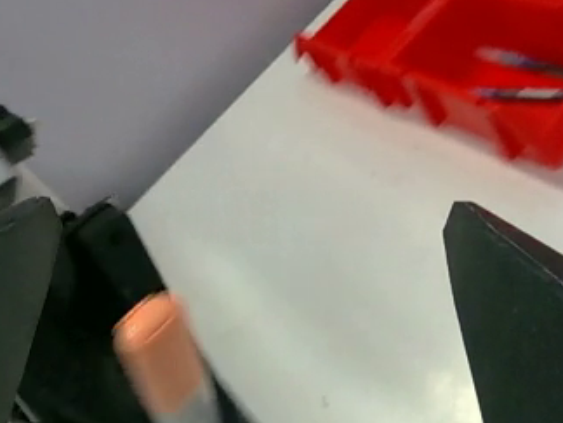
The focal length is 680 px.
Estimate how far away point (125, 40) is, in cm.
81.1
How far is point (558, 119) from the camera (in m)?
0.527
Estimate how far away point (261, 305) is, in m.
0.623
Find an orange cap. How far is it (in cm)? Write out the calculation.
Pixel: (152, 342)
Edge pixels: (123, 368), (193, 342)
Span in the image = sqrt((193 - 123)^2 + (368 - 342)^2) = 75 px
Physical span ≈ 2.6 cm
Depth = focal length * physical span / span in the image = 680 * 2.6 / 75 = 23.6 cm
